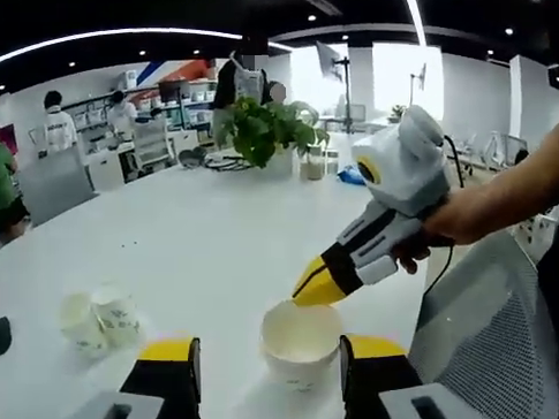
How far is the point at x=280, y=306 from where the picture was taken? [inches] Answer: 8.6 in from the camera.
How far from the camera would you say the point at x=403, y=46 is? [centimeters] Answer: Depth: 398.6 cm.
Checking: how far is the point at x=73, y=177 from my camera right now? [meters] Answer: Close to 1.085 m.
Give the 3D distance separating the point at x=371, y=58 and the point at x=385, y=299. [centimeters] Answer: They're about 595.0 cm apart.
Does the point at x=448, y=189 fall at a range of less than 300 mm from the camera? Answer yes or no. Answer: yes
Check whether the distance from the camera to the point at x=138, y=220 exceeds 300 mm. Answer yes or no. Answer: yes
